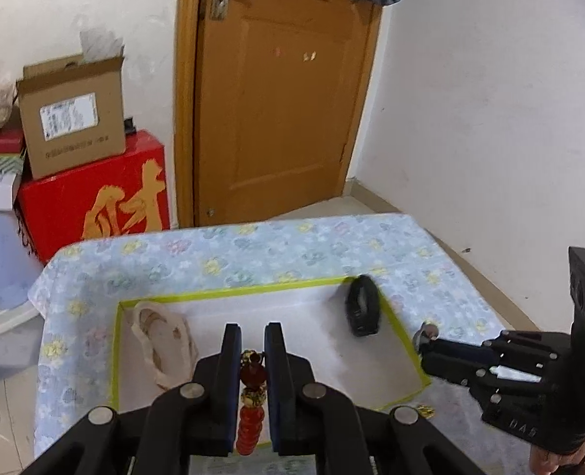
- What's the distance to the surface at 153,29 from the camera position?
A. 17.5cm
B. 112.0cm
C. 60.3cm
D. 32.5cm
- C.
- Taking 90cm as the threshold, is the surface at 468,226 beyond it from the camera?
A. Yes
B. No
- A.
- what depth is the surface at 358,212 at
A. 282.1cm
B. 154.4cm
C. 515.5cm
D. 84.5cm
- B.
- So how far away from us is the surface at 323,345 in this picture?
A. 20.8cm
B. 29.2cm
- B.
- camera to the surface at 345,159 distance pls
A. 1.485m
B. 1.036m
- A.
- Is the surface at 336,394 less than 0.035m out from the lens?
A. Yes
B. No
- B.
